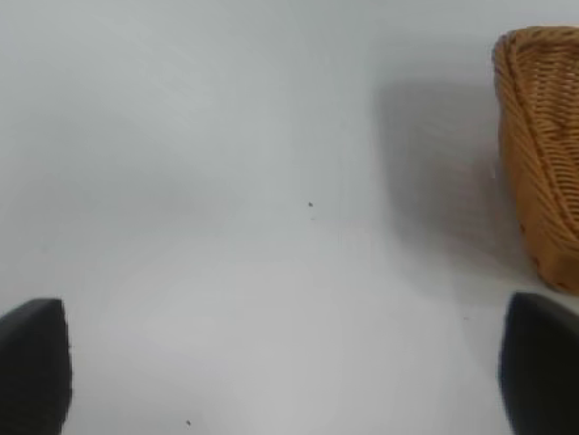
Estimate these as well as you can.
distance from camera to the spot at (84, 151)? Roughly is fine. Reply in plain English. Somewhere near 48 centimetres.
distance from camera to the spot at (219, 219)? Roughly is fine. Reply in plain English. Somewhere near 45 centimetres.
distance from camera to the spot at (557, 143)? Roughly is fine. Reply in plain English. Somewhere near 50 centimetres.
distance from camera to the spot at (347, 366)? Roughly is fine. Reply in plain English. Somewhere near 39 centimetres.
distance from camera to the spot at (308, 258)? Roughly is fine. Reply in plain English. Somewhere near 44 centimetres.
